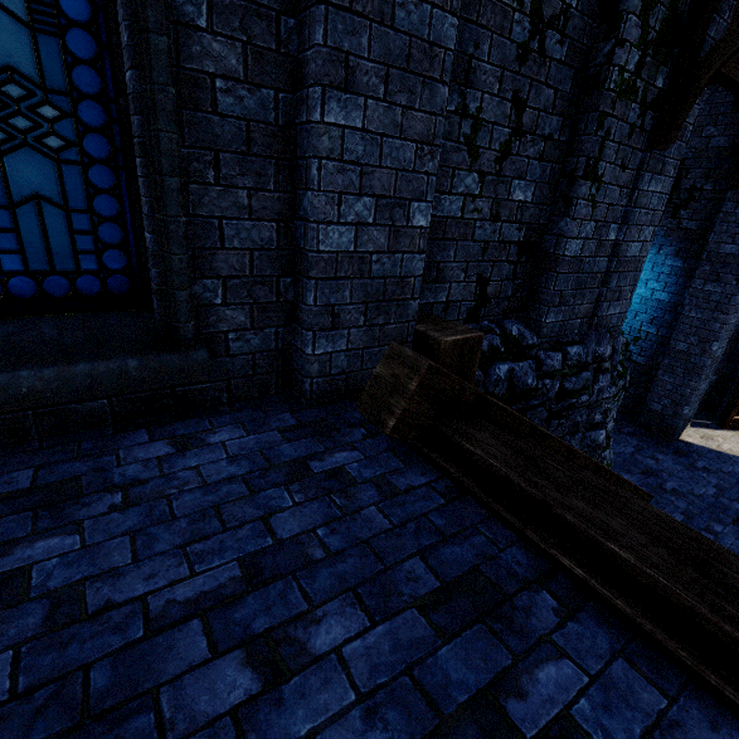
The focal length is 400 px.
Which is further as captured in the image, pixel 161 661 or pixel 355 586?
pixel 355 586

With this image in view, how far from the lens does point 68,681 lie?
4.26 ft

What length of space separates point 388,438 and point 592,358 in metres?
3.56

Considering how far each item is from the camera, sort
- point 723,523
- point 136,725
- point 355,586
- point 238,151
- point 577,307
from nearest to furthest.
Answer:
1. point 136,725
2. point 355,586
3. point 238,151
4. point 577,307
5. point 723,523

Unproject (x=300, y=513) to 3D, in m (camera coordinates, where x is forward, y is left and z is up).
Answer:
(2.08, 0.36, -0.74)

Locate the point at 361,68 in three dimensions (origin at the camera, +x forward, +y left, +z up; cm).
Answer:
(242, 5, 180)

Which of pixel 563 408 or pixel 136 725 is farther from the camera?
pixel 563 408

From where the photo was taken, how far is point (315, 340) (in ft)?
9.67

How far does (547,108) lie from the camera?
148 inches

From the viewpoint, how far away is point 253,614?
1560 mm

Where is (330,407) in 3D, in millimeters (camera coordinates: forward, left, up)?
(3146, 306, -296)

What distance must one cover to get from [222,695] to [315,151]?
2.67m

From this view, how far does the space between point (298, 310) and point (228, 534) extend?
1627mm

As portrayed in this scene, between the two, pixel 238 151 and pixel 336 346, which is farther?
pixel 336 346

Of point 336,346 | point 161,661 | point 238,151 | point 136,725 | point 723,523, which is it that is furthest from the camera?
point 723,523

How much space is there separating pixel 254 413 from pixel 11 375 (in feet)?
4.49

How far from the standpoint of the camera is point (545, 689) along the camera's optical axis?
4.63 feet

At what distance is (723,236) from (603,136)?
6.31 metres

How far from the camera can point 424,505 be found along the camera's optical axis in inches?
87.3

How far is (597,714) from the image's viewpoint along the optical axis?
1356 millimetres

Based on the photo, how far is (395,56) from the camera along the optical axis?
98.5 inches

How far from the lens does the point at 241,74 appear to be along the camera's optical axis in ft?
7.65

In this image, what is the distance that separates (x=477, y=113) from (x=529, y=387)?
105 inches
